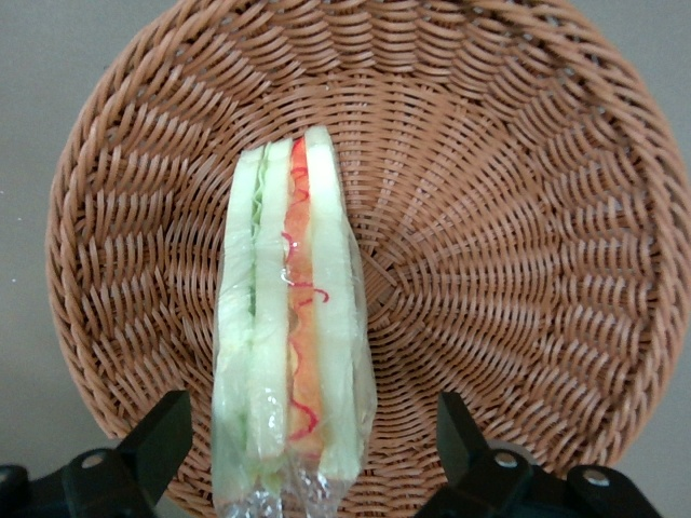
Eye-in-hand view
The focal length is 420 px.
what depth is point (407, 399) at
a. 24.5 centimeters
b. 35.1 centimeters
a. 24.5 centimeters
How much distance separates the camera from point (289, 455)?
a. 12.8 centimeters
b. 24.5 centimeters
a. 12.8 centimeters
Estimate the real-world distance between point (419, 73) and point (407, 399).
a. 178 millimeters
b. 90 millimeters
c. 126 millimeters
a. 178 millimeters
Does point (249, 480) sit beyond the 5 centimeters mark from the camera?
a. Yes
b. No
a. Yes
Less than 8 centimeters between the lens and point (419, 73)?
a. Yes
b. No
b. No
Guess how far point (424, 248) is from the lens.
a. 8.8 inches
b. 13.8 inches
a. 8.8 inches
